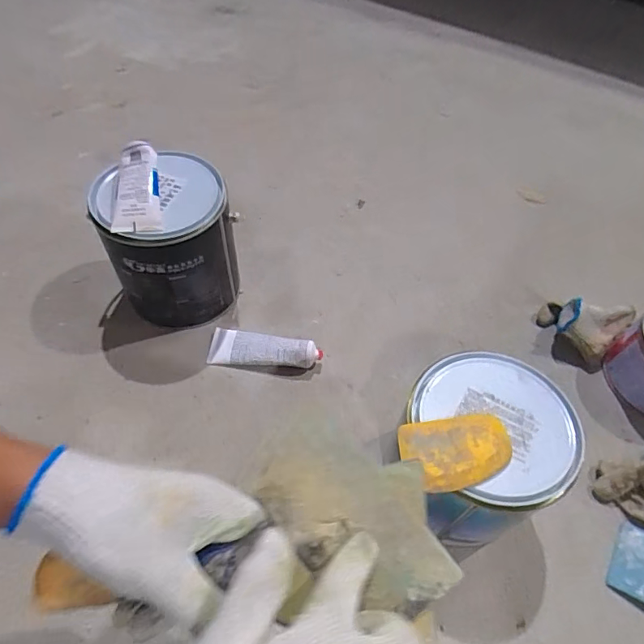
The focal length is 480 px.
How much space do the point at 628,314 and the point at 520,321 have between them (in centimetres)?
13.6

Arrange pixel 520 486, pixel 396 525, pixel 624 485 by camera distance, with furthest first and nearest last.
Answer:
pixel 624 485
pixel 520 486
pixel 396 525

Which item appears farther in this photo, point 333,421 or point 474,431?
point 333,421

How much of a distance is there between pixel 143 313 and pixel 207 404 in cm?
14.7

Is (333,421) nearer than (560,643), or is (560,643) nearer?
(560,643)

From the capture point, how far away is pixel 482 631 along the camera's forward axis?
451 mm

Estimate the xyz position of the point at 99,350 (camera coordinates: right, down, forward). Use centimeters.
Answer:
(-28.6, 3.9, 61.3)

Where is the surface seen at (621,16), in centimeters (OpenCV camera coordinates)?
(81.9, -82.8, 139.3)

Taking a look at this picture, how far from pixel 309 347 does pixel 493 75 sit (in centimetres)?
85.3

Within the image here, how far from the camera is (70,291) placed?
668 millimetres

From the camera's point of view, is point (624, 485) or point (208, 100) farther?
point (208, 100)

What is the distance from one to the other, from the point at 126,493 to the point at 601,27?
1.71 metres

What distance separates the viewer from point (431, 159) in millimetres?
940

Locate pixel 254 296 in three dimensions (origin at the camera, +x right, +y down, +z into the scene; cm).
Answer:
(-9.7, -3.4, 68.8)

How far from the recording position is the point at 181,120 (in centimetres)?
93.8

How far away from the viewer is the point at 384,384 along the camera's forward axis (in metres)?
0.61

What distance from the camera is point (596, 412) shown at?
60.5cm

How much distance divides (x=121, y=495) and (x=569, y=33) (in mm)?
1686

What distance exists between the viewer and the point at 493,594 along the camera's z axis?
1.550ft

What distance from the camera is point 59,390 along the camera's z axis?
573mm

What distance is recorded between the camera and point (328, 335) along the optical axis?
65.3 cm

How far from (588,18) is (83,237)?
1.49m

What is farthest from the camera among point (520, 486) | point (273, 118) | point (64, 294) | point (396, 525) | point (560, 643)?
point (273, 118)
